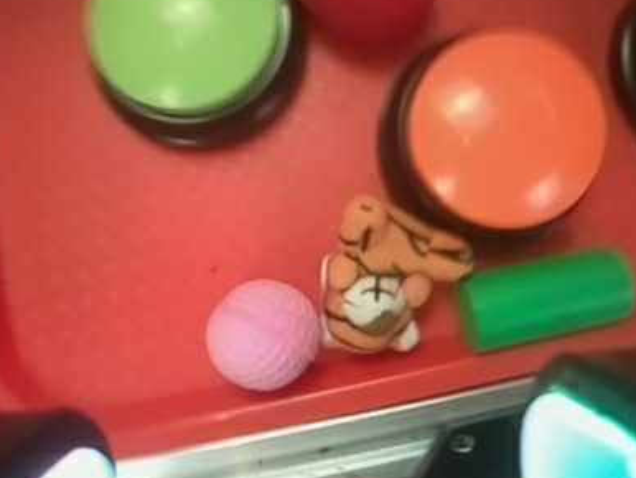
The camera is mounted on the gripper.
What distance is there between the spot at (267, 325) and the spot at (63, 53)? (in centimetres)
Best guess: 14.9 cm.
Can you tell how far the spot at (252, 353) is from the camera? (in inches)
Close to 7.4 in.
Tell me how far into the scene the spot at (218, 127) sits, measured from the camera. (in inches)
Around 8.4 in.
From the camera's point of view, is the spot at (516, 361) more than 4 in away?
Yes.
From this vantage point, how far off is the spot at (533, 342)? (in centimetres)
20.3 cm or so.
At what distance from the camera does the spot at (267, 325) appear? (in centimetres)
The depth is 18.8 cm.
